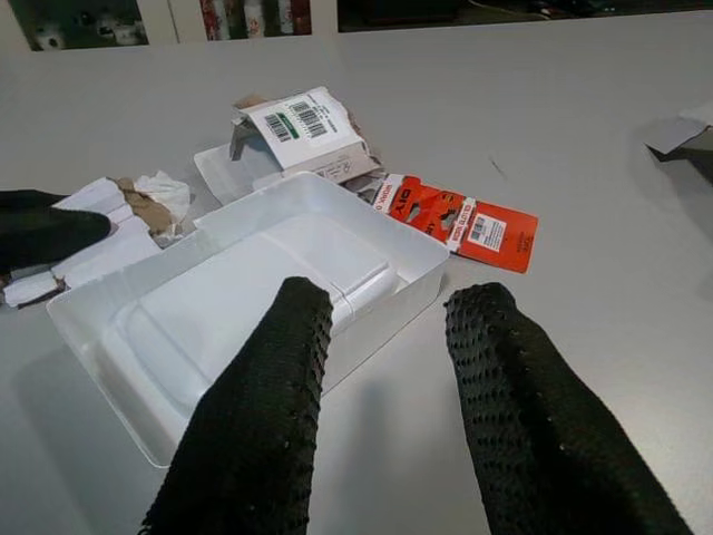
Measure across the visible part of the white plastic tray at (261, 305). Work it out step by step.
Physical size ~ 14.5 cm
Edge pixels: (104, 392), (408, 226)
Size in pixels = sqrt((408 - 104)**2 + (392 - 226)**2) = 346 px
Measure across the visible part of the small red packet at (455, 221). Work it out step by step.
Physical size ~ 10.0 cm
Edge pixels: (377, 196), (531, 247)
Size in pixels = sqrt((531 - 377)**2 + (247 - 196)**2) = 162 px
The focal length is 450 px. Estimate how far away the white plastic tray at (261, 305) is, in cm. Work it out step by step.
Distance from the camera = focal length * physical size / size in pixels = 450 * 14.5 / 346 = 18.9 cm
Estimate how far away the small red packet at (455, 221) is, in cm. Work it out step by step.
Distance from the camera = focal length * physical size / size in pixels = 450 * 10.0 / 162 = 27.8 cm
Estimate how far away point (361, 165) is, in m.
0.289
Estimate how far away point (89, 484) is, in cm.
15.8
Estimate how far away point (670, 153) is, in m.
0.343
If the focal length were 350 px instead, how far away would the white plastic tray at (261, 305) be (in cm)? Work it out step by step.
Distance from the camera = focal length * physical size / size in pixels = 350 * 14.5 / 346 = 14.7 cm
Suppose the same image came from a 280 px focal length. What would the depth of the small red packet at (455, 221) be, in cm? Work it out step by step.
Distance from the camera = focal length * physical size / size in pixels = 280 * 10.0 / 162 = 17.3 cm
